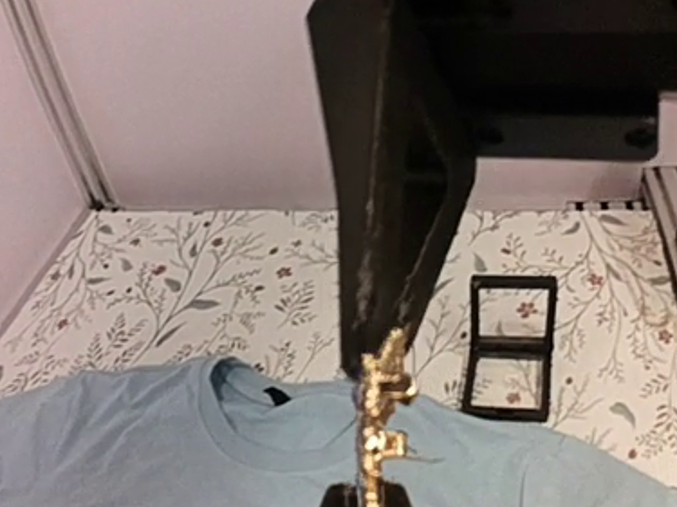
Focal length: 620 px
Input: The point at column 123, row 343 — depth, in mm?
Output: Around 596 millimetres.
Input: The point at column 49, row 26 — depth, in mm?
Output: Around 683 millimetres.
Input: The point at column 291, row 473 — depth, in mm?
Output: Around 457 millimetres.
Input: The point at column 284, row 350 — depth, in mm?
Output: Around 558 millimetres.
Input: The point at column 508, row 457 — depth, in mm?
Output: Around 427 millimetres.
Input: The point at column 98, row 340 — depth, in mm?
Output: Around 606 millimetres.
